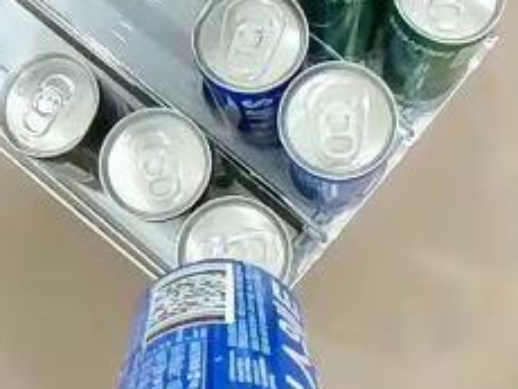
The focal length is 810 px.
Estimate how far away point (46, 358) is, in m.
0.490
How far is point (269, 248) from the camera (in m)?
0.356
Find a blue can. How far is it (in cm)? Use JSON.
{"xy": [251, 30], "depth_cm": 34.5}
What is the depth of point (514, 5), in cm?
47.2
